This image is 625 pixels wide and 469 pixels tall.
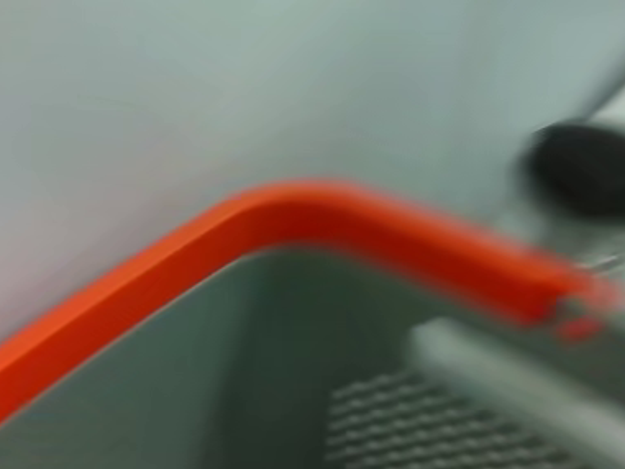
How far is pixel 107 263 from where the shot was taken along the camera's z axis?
35.8 centimetres

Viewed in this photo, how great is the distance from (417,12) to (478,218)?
23.2 cm

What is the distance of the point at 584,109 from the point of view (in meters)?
0.740

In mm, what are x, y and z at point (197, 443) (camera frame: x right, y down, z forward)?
(-47, 85, 410)

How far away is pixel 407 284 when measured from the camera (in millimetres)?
376

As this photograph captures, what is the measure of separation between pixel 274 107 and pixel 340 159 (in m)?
0.076

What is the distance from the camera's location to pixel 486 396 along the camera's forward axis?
1.273 ft

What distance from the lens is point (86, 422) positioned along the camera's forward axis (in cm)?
34.5

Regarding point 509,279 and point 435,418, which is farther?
point 435,418

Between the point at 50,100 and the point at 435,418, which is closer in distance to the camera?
the point at 50,100

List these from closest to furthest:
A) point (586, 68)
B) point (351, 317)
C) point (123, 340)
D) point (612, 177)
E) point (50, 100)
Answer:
point (50, 100)
point (123, 340)
point (351, 317)
point (612, 177)
point (586, 68)

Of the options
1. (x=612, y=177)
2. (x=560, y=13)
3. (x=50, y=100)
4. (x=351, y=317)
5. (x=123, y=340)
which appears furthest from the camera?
(x=560, y=13)

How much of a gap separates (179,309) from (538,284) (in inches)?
4.88

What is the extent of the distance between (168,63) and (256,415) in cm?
17.0

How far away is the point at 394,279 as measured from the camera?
37.7 cm

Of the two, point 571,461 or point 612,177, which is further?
point 612,177

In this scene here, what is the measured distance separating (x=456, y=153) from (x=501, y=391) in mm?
221

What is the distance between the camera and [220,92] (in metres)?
0.362

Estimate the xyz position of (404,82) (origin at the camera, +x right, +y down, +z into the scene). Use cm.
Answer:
(4.4, -7.3, 48.1)

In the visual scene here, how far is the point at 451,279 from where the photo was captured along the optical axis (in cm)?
36.3

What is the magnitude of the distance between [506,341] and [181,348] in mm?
117

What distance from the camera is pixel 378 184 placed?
51.0cm

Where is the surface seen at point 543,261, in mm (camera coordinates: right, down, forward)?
(77, 9, 347)
